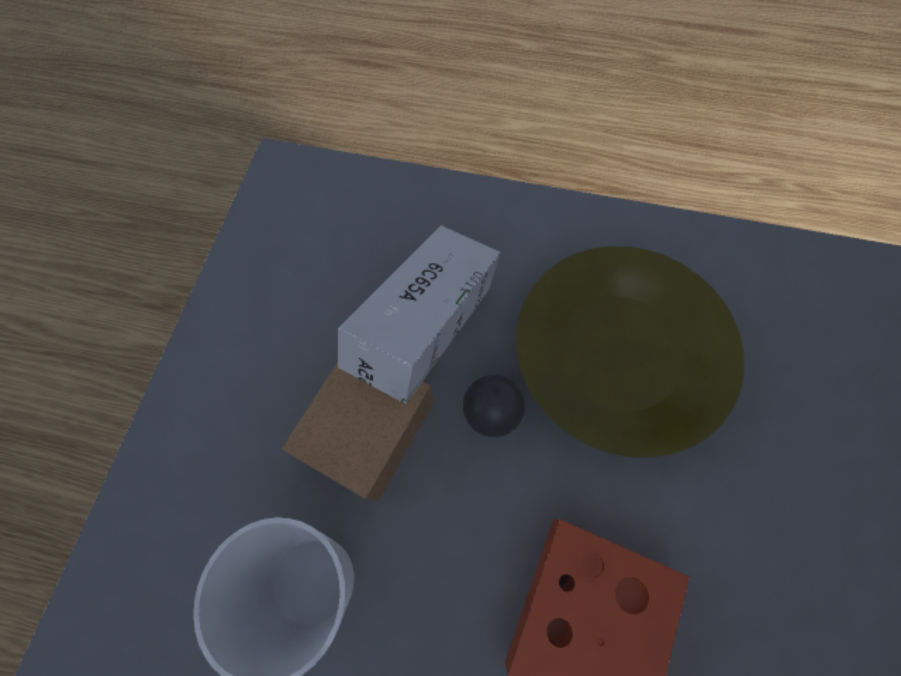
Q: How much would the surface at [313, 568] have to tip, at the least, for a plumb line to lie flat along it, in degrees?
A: 90
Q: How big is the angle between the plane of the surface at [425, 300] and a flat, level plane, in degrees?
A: 24
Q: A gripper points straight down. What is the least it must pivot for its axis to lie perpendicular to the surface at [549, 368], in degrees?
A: 28
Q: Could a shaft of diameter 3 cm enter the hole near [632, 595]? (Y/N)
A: N
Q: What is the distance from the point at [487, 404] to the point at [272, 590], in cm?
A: 20
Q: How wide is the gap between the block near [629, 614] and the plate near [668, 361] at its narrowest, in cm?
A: 6
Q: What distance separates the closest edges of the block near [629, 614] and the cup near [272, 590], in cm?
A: 11
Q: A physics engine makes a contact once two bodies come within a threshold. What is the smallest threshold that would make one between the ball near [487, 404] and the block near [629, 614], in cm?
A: 7
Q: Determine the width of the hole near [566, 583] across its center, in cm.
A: 1
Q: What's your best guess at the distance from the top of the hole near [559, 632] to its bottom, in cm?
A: 2
